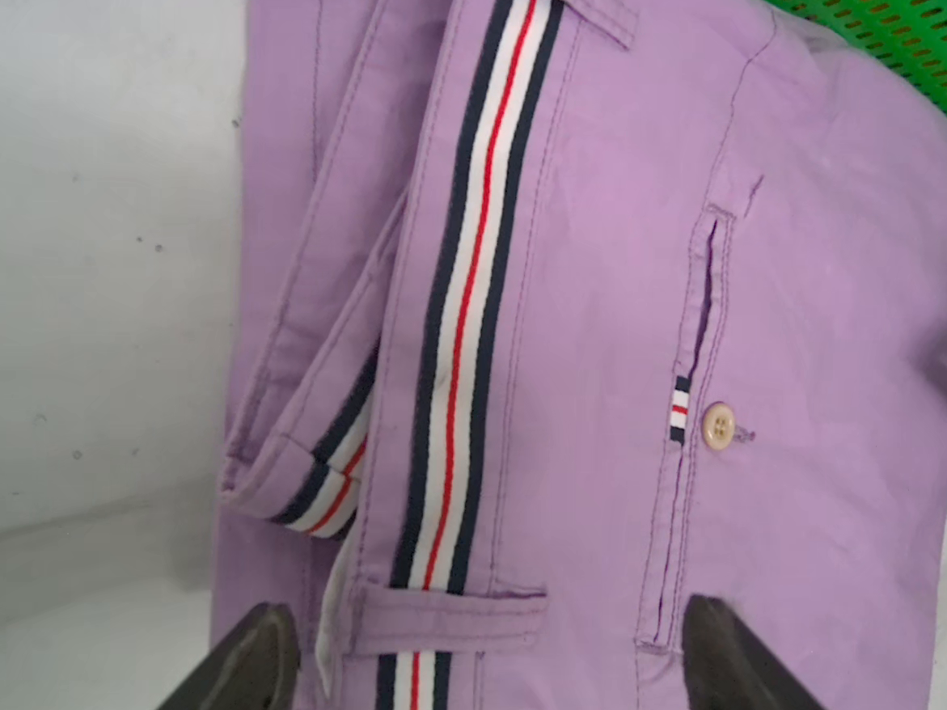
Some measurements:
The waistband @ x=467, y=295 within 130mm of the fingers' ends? yes
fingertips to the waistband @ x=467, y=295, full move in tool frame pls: right 3mm, up 27mm, forward 66mm
